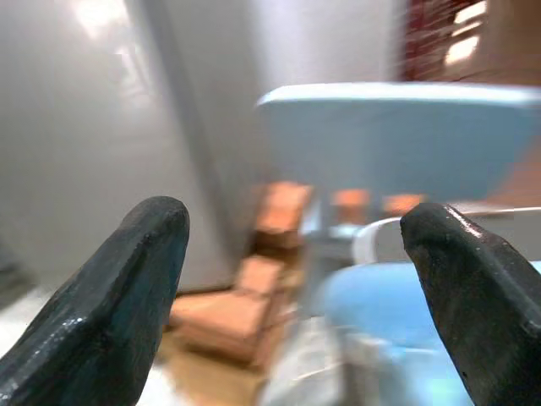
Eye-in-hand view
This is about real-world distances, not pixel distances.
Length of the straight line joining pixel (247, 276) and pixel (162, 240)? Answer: 73 centimetres
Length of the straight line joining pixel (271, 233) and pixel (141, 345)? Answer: 81 centimetres
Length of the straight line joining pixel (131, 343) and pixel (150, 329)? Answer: 1 centimetre
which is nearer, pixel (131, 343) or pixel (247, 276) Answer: pixel (131, 343)
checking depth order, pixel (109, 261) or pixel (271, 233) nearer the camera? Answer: pixel (109, 261)
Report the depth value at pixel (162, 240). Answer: 8 centimetres
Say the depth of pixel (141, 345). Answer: 7 centimetres
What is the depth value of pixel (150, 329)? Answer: 7 centimetres
